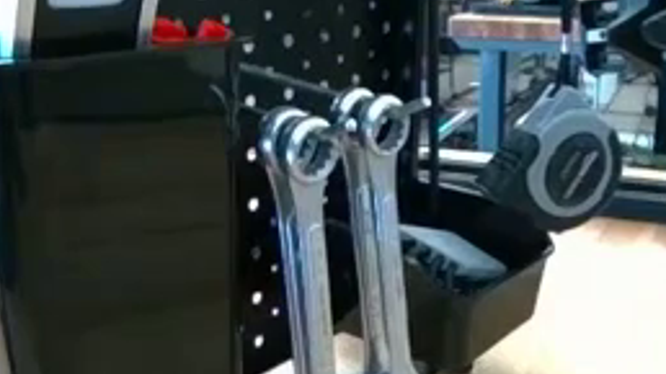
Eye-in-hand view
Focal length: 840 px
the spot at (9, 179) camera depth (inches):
9
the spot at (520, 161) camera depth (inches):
15
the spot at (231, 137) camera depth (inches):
11
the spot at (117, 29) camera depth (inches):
10
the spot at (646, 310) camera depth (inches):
21
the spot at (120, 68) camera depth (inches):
10
